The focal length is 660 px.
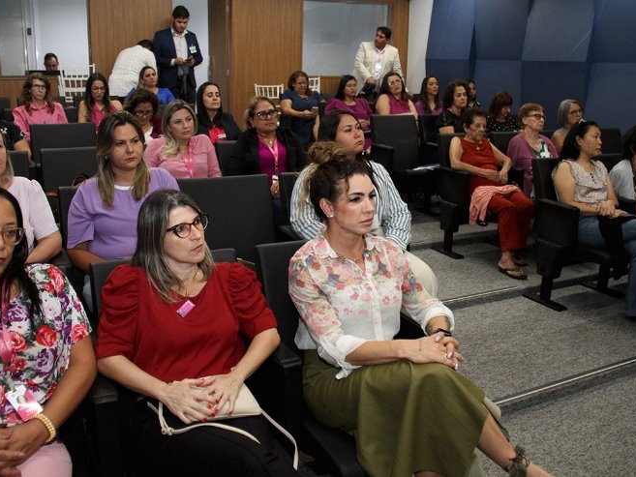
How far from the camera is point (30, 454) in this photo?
1674 mm

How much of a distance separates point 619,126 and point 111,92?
19.2 ft

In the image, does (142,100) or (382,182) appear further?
(142,100)

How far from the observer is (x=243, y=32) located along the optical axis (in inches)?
366

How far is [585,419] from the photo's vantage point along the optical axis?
2812mm

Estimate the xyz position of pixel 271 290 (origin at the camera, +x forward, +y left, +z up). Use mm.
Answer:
(2288, 163, -183)

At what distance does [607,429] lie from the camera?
8.99ft

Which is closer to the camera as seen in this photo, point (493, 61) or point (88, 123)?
point (88, 123)

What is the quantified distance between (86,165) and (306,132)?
3559 mm

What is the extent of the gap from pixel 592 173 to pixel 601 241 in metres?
0.49

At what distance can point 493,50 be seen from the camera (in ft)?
27.5

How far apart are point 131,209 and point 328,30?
28.8 ft

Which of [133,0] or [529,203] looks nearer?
[529,203]

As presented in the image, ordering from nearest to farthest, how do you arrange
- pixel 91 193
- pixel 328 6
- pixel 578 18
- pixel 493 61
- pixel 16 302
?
pixel 16 302
pixel 91 193
pixel 578 18
pixel 493 61
pixel 328 6

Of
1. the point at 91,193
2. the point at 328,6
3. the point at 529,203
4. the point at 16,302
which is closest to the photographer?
the point at 16,302

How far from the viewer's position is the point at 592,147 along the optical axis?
4.03m

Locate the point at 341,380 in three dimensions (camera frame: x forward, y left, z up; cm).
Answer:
(203, -7, -44)

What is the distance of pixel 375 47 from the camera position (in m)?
8.86

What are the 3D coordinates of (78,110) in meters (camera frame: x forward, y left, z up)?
(5.75, 2.11, 1.13)

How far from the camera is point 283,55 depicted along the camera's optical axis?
9.64 meters

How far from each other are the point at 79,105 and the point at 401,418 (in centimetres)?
478

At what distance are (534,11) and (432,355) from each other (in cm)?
677

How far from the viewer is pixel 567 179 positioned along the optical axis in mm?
3981
